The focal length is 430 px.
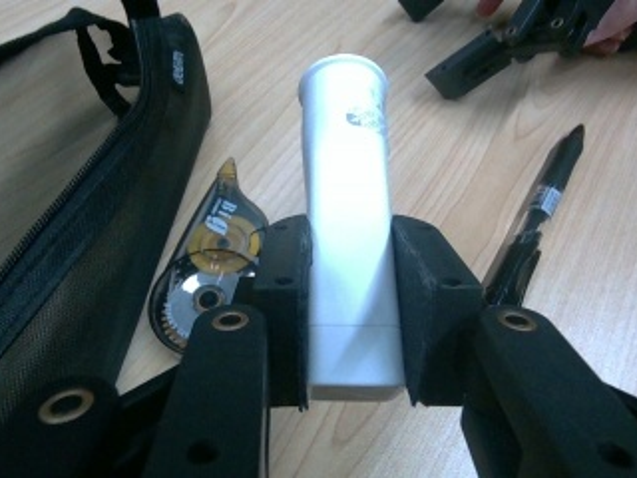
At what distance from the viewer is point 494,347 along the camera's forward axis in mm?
68

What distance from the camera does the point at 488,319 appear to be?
0.074 m

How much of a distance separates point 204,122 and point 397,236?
159 mm

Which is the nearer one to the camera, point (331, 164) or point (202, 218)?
point (331, 164)

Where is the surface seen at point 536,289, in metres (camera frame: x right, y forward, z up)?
(0.095, 0.190, -0.022)

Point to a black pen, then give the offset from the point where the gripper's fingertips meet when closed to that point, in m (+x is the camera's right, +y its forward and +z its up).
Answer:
[538,214], offset (0.094, 0.089, 0.018)

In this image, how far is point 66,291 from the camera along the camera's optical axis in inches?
4.84

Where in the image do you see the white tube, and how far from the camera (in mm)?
[345, 200], 112 mm

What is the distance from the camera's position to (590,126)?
0.809ft

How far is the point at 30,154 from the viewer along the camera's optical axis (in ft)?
0.762

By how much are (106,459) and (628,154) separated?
0.901 feet

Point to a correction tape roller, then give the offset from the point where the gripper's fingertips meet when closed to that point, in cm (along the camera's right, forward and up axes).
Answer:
(212,259), offset (-5.2, 6.4, -0.2)

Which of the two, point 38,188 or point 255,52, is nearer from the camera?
point 38,188

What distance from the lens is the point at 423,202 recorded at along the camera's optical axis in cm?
21.5

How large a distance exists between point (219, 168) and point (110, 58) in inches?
3.04

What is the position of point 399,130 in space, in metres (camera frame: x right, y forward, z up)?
(0.045, 0.243, 0.061)

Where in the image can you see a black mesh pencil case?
[36, 230]

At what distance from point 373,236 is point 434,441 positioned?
9.6 centimetres

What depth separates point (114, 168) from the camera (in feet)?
0.417

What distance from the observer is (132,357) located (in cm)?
17.1

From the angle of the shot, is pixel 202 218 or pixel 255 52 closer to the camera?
pixel 202 218
